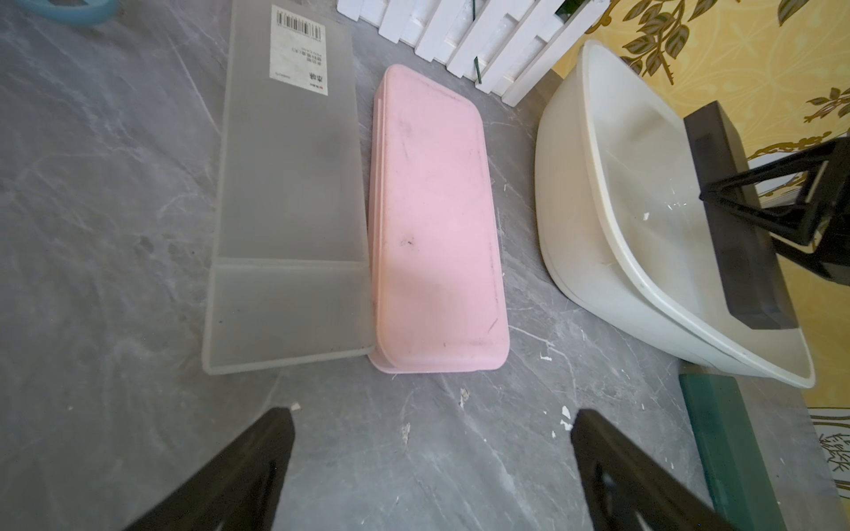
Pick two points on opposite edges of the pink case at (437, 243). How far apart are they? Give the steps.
Actual size: about 19.7 cm
Endpoints: (436, 83), (439, 371)
Size in the image = sqrt((439 - 436)^2 + (371 - 83)^2) = 288 px
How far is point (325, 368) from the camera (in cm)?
15.7
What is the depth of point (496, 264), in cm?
20.2
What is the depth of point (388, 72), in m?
0.21
